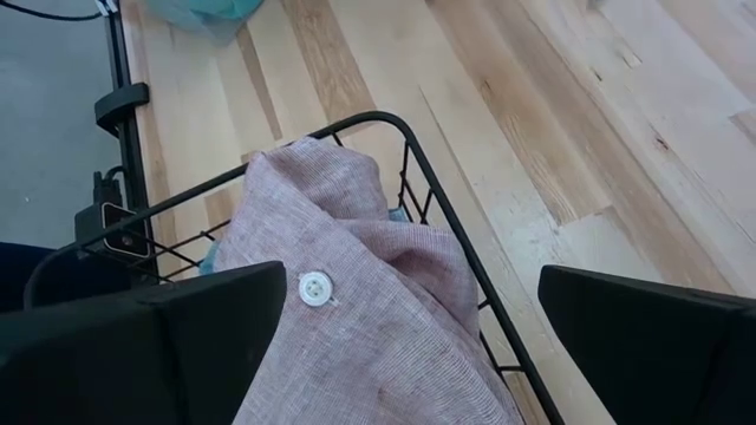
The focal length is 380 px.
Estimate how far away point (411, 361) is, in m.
0.142
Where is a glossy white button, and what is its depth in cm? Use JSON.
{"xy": [315, 288], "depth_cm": 14.7}
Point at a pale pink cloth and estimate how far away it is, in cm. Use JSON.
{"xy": [376, 360], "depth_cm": 14.8}
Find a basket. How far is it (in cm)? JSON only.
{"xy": [139, 265], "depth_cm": 33.3}
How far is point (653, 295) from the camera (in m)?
0.072
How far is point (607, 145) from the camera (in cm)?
30.5
